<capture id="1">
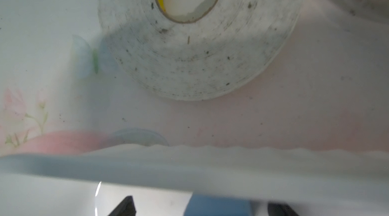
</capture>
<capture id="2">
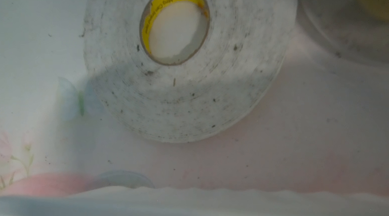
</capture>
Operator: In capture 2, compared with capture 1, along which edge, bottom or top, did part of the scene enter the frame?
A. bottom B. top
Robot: B
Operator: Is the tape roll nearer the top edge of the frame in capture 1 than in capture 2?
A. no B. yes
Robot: B
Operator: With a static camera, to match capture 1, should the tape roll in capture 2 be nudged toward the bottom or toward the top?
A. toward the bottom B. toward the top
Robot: B
